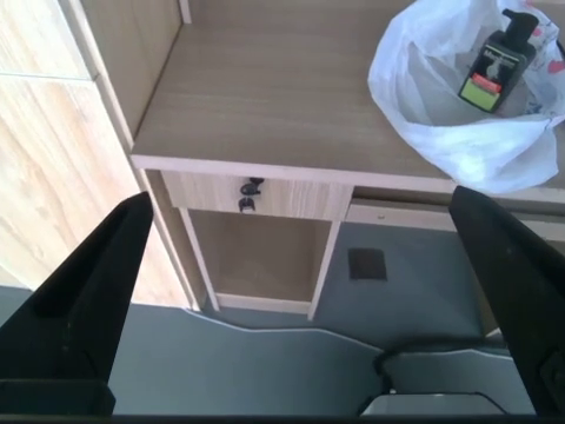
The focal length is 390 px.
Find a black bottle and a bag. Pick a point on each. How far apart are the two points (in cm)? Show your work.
Black bottle: pixel (507, 53), depth ≈ 50.7 cm
Bag: pixel (492, 148), depth ≈ 46.3 cm
Difference in the image plane ≈ 14.4 cm
Depth difference = 50.7 - 46.3 = 4.4 cm
Straight-line distance = √(difference in the image plane² + depth difference²) = √(14.4² + 4.4²) = 15.1 cm
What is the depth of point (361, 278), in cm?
119.8
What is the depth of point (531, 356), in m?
0.090
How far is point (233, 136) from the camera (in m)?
0.541
